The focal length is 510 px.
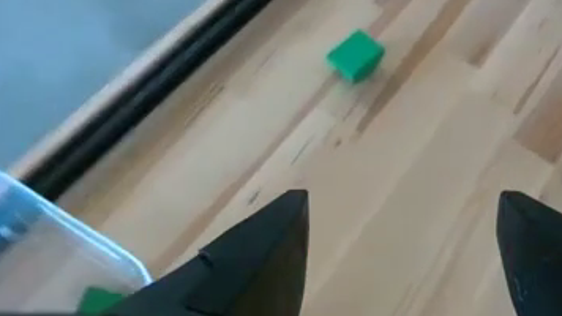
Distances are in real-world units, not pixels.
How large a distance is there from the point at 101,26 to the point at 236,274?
5.427ft

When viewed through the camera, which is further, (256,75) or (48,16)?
(48,16)

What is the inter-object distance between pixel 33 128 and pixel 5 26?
15.14 inches

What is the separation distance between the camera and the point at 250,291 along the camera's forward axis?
0.07 meters

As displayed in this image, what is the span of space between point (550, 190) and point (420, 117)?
0.11 meters

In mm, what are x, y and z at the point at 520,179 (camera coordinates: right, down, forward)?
(181, 17, 366)

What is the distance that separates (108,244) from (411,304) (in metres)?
0.20

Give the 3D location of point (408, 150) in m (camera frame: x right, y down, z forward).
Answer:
(0.098, -0.005, 0.383)

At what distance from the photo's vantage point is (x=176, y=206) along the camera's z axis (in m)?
0.38

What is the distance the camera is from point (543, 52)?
413mm

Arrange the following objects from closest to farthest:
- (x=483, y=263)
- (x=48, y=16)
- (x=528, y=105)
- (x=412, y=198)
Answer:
(x=483, y=263) → (x=412, y=198) → (x=528, y=105) → (x=48, y=16)

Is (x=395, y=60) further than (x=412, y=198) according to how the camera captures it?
Yes

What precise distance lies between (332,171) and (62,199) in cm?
19.1

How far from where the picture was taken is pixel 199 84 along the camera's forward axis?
422mm

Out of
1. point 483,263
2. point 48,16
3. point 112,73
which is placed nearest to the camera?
point 483,263

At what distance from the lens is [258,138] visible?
1.305ft

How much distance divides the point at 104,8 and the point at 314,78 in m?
1.38

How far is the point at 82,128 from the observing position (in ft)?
1.30

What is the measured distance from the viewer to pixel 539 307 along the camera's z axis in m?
0.08

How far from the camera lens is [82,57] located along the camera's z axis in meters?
1.54

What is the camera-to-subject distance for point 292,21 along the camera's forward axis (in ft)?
1.46

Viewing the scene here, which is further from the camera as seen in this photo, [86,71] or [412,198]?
[86,71]

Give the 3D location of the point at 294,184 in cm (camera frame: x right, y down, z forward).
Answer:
(1.1, 1.9, 37.9)
